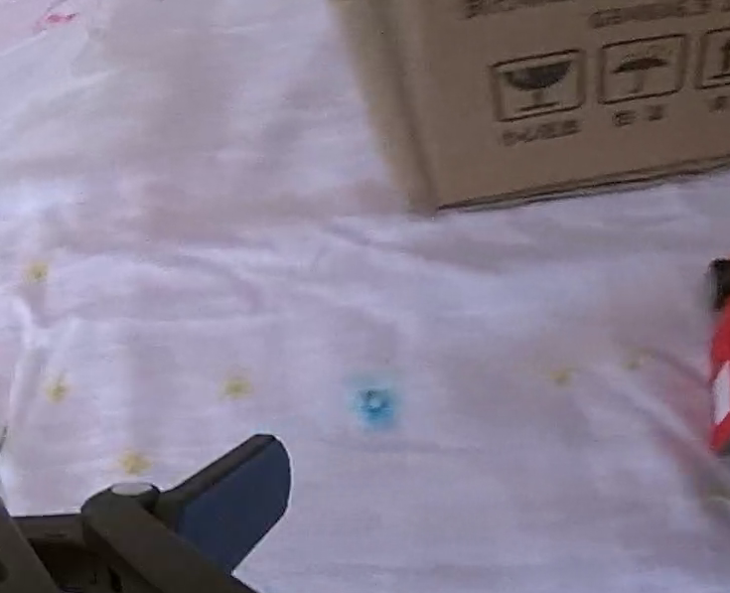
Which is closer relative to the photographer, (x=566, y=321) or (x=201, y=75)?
(x=566, y=321)

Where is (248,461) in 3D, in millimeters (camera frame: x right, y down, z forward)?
(-21, 29, 128)

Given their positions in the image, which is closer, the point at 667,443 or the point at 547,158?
the point at 667,443

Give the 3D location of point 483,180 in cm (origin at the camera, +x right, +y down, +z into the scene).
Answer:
(2.9, -2.9, 18.2)

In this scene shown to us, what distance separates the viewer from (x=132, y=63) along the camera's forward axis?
25.9 cm

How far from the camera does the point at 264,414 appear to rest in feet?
0.588

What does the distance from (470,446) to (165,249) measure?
0.105 meters

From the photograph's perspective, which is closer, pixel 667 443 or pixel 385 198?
pixel 667 443

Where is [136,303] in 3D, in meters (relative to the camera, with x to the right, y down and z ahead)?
(-0.065, 0.002, 0.203)

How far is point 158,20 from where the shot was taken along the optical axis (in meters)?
0.271

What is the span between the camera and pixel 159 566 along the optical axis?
81mm

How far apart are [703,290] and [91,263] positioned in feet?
0.563

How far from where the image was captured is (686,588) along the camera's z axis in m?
0.136

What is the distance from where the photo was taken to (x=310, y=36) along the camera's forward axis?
246mm

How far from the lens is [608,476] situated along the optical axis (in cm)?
15.3

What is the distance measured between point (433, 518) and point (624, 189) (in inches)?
3.88

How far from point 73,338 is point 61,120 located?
0.094m

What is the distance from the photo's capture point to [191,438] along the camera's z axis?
7.11 inches

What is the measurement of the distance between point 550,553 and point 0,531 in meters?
0.110

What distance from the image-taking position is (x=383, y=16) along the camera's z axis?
0.137 metres

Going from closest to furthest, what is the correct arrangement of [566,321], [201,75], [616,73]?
1. [616,73]
2. [566,321]
3. [201,75]

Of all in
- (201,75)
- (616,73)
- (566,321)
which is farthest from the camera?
(201,75)

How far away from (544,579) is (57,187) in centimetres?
19.2
